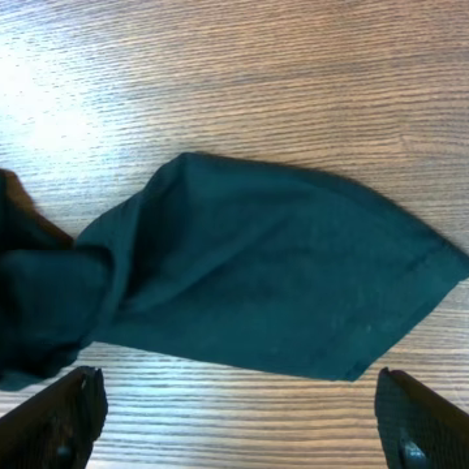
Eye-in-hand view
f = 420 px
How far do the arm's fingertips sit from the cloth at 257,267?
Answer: 17.5 centimeters
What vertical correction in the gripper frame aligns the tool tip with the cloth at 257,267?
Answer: down: 6.0 centimeters
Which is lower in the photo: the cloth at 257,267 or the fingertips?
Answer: the fingertips
